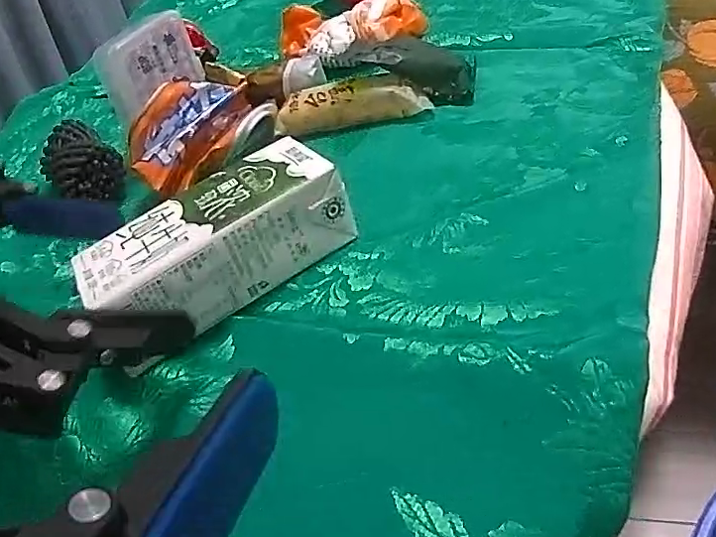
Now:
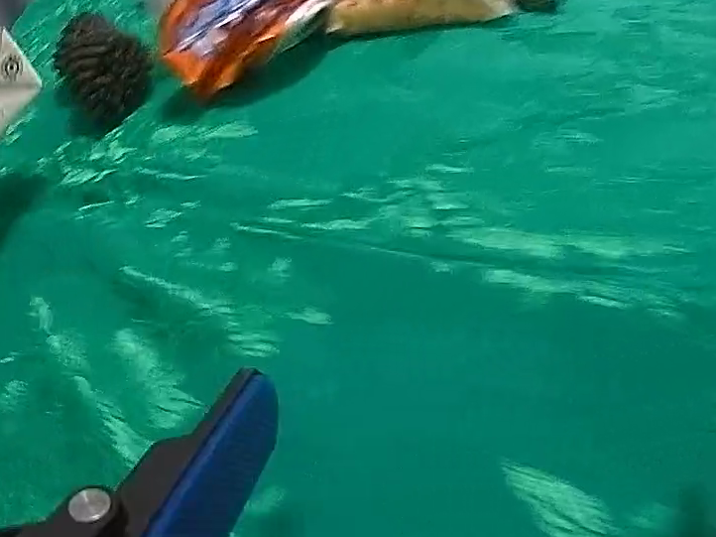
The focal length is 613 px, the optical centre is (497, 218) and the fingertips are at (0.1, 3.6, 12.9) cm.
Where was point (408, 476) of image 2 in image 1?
[320, 504]
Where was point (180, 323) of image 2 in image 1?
[152, 391]
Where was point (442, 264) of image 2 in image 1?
[352, 336]
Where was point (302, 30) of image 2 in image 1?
[250, 136]
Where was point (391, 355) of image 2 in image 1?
[309, 410]
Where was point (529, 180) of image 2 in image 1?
[431, 261]
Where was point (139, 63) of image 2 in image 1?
[114, 170]
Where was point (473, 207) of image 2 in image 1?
[382, 287]
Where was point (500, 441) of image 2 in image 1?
[390, 475]
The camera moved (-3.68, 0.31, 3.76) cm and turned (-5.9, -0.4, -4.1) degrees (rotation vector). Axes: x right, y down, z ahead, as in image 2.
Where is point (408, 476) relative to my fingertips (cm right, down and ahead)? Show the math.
Match in image 1: (320, 504)
Lens distortion: too large to triangulate
Estimated depth ≈ 13.7 cm
Right of the camera ≈ -2.1 cm
Down from the camera ≈ 6.2 cm
From the fingertips = (right, down, depth) - fingertips = (-2.1, 6.2, 13.7) - (0.1, 3.6, 12.9) = (-2.2, 2.6, 0.8) cm
Would closing now pinch that exact spot? no
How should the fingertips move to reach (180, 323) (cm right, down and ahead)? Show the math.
Match in image 1: (152, 391)
Lens distortion: too large to triangulate
Estimated depth ≈ 17.6 cm
Right of the camera ≈ -10.2 cm
Down from the camera ≈ 3.4 cm
From the fingertips = (right, down, depth) - fingertips = (-10.2, 3.4, 17.6) - (0.1, 3.6, 12.9) = (-10.3, -0.2, 4.7) cm
Would closing now pinch that exact spot? no
